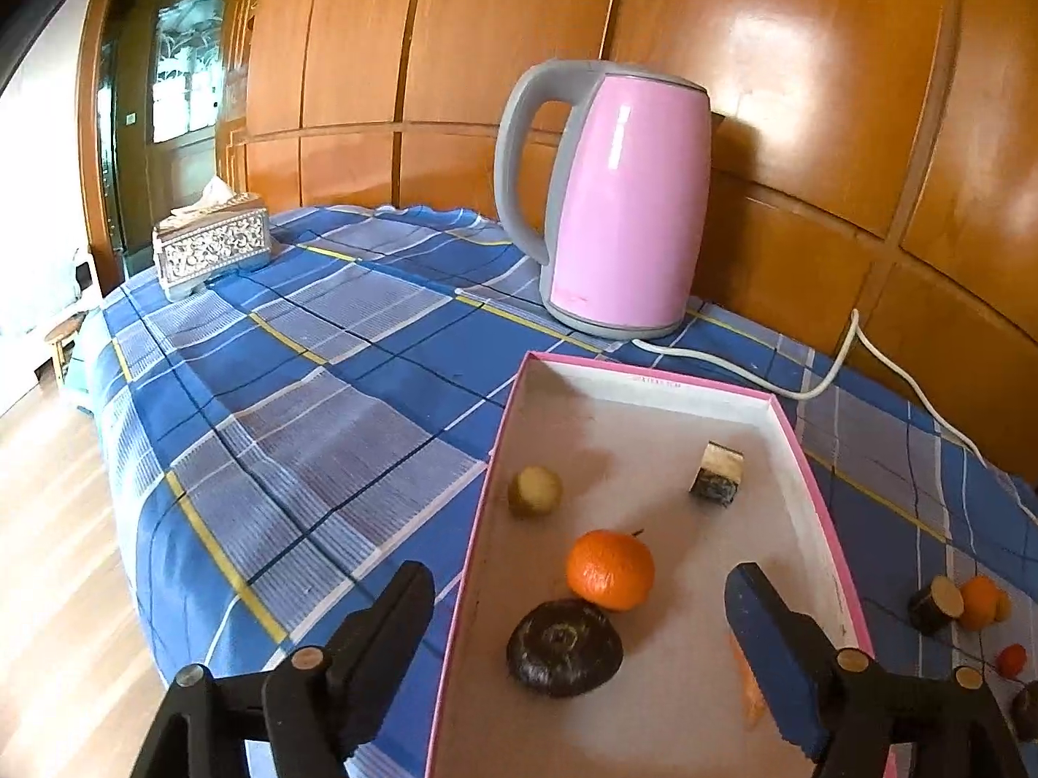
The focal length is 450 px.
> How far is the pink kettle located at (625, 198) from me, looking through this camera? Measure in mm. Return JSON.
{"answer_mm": 315}
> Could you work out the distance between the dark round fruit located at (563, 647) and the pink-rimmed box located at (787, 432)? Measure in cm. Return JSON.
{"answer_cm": 21.2}
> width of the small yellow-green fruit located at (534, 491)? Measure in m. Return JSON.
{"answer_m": 0.028}
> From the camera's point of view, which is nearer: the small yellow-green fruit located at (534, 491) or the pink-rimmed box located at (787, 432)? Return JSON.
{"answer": "small yellow-green fruit"}
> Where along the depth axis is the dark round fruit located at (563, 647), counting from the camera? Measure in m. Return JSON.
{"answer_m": 0.159}
